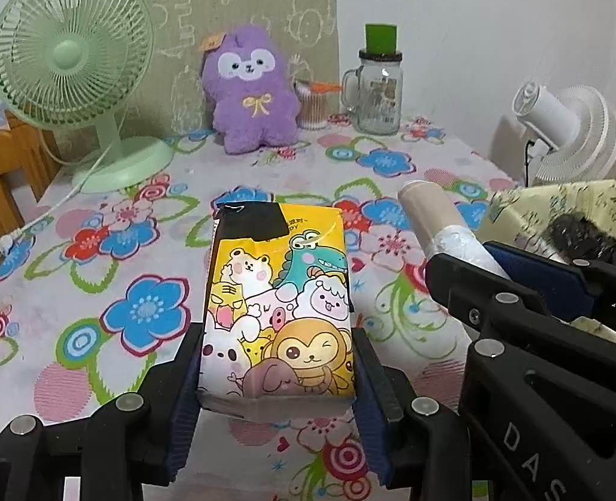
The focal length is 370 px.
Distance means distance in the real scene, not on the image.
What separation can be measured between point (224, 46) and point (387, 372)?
1.913 feet

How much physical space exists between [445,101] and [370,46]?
31.9 cm

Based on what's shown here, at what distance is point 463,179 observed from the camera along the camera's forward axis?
0.474 m

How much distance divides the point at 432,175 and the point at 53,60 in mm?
506

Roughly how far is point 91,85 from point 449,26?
69.9 centimetres

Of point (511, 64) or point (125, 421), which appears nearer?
point (125, 421)

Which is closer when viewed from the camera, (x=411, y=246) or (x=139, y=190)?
(x=411, y=246)

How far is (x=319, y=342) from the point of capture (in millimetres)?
105

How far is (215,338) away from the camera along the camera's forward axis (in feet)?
0.343

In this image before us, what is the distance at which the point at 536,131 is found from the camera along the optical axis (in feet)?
2.249

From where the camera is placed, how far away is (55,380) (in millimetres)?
233

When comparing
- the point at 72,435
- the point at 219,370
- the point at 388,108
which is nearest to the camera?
the point at 72,435

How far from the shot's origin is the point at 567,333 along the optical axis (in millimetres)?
71

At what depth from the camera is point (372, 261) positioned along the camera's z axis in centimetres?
34.8

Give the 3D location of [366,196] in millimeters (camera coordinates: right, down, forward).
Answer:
(72, -65, 440)

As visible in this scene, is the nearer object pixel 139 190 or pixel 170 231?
pixel 170 231

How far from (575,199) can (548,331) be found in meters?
0.284

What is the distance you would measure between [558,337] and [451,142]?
582 millimetres

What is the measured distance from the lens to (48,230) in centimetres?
39.3

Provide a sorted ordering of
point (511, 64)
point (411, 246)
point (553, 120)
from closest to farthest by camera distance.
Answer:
point (411, 246)
point (553, 120)
point (511, 64)

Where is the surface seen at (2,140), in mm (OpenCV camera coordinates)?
(-554, -198, 477)

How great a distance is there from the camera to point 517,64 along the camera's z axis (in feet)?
2.419

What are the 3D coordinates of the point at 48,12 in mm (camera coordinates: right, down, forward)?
(-290, -273, 275)
